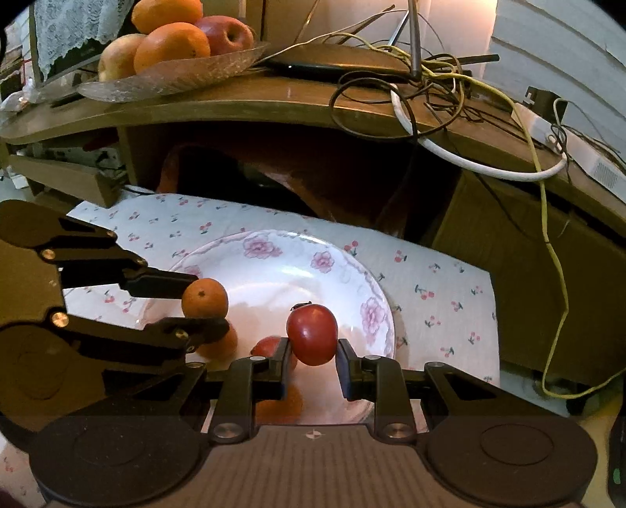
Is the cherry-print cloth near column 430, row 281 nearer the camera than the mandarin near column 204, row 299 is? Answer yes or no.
No
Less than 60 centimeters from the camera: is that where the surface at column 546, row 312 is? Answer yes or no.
Yes
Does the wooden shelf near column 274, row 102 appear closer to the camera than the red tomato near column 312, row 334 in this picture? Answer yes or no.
No
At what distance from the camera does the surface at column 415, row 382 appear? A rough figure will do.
Around 9 centimeters.
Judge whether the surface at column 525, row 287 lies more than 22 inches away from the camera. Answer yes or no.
No
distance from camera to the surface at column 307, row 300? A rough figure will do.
Somewhere near 23 centimeters.
